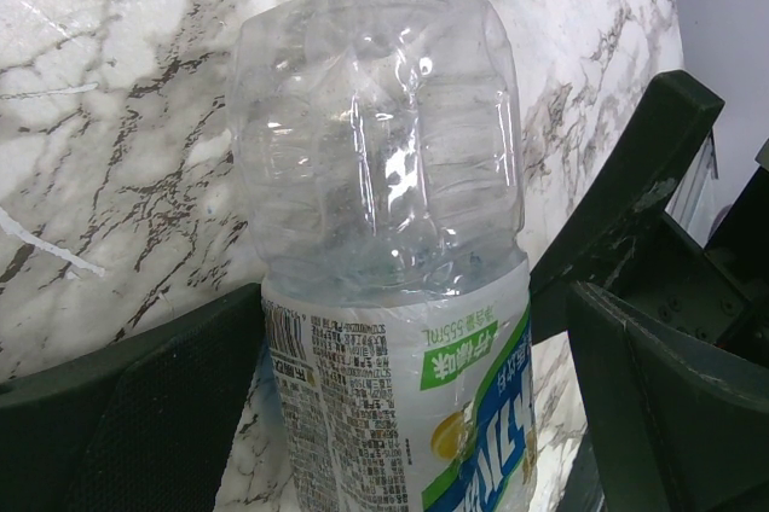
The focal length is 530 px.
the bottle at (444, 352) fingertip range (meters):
0.033
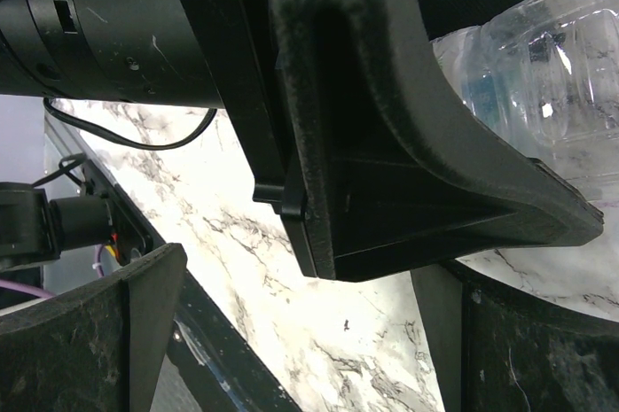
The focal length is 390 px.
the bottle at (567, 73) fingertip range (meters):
0.127
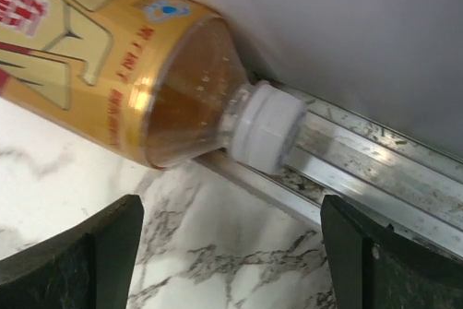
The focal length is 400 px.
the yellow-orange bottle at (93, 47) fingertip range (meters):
0.072
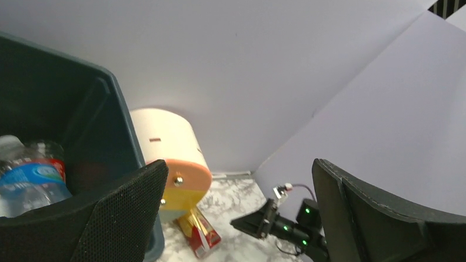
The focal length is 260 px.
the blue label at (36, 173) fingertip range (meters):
0.319
